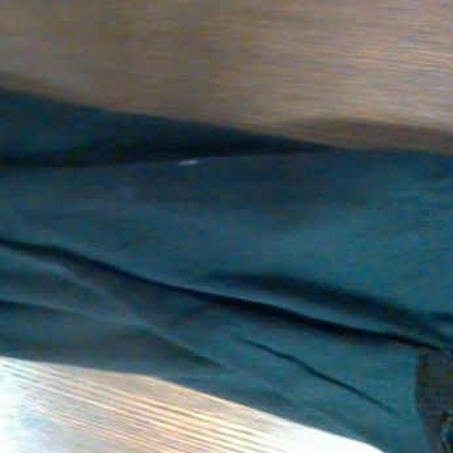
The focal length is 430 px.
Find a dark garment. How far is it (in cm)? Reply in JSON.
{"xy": [245, 265], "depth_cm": 17.2}
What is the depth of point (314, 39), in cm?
16.0
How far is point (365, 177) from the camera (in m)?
0.16
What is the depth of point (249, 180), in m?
0.17
